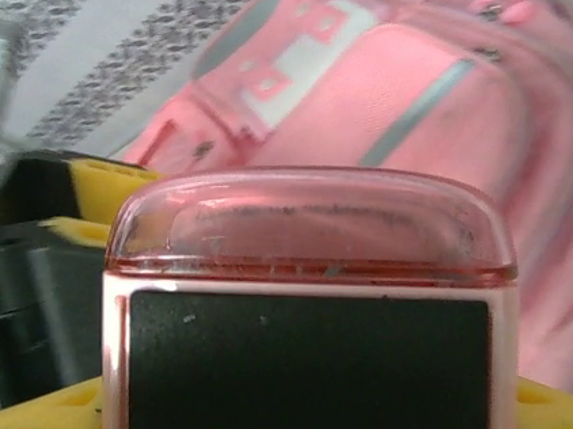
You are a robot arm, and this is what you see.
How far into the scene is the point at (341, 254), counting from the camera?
The camera is 7.3 cm from the point at (341, 254).
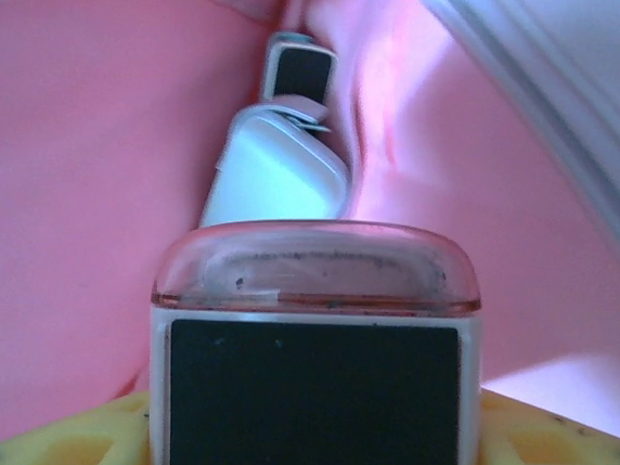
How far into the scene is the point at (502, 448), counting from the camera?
The camera is 6.5 cm from the point at (502, 448).
